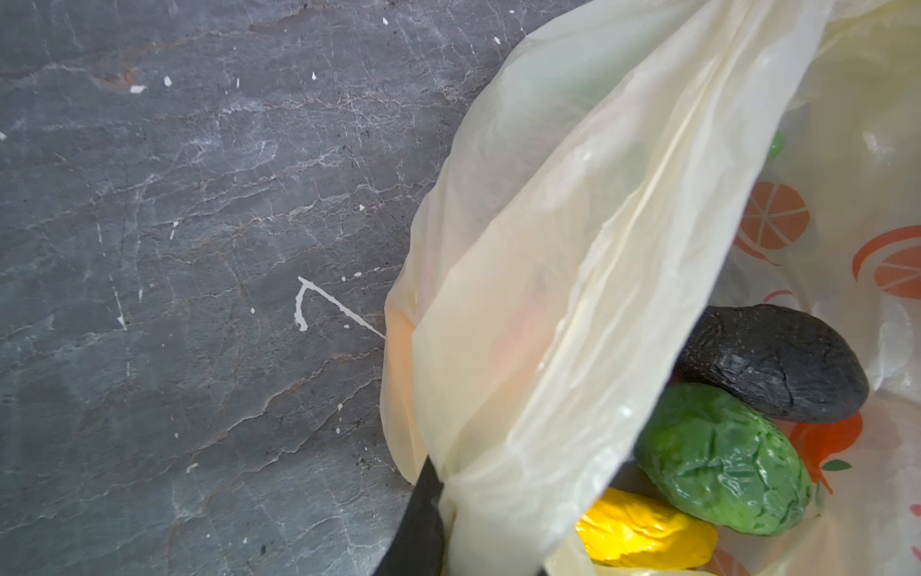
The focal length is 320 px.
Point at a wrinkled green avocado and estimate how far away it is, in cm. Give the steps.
Pixel: (717, 459)
Opposite edges: (698, 517), (756, 412)
Size in pixels = sqrt((756 - 698)^2 + (517 - 412)^2) = 120 px
Actual size: about 5.2 cm
Depth = focal length * actual size / size in pixels = 320 * 5.2 / 120 = 13.9 cm
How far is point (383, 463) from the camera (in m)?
0.15
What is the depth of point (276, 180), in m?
0.18
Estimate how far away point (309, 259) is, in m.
0.17
